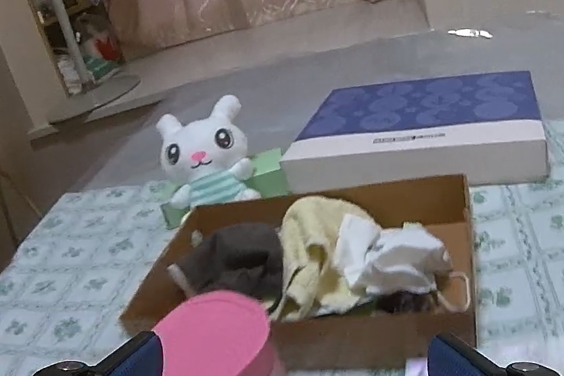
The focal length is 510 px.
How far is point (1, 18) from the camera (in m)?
1.56
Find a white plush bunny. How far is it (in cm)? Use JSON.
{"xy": [204, 155], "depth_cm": 66.7}
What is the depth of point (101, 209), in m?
0.87
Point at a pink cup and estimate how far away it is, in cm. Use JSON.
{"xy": [223, 372], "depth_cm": 29.8}
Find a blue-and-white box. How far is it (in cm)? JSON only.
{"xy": [479, 128], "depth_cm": 62.0}
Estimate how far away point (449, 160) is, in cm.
61.4
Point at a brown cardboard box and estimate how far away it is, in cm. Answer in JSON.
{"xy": [329, 341], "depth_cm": 41.7}
